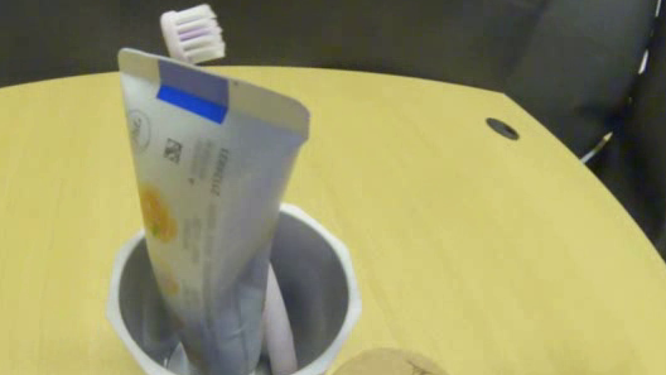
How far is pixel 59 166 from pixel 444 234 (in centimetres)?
34.1

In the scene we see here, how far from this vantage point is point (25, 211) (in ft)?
0.80

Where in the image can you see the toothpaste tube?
[206, 211]

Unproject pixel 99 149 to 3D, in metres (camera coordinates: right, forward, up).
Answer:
(-0.206, 0.319, 0.047)

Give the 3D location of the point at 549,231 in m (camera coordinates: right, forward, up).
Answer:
(0.241, 0.397, -0.041)

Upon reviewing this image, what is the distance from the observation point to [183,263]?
0.09 metres

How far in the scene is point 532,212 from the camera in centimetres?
41.4

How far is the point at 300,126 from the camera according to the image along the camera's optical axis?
0.07m

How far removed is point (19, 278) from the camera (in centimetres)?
19.8

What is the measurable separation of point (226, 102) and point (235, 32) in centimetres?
48.2

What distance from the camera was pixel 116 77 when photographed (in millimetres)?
432

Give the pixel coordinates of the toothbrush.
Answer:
(192, 33)

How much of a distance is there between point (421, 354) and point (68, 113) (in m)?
0.42

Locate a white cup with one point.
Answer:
[317, 325]

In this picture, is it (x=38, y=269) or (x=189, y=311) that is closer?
(x=189, y=311)

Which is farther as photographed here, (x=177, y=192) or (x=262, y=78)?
(x=262, y=78)

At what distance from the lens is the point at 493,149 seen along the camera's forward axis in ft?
1.65

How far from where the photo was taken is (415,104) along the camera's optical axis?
1.763 feet

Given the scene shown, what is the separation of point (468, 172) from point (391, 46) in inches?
10.42

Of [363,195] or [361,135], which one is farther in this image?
[361,135]
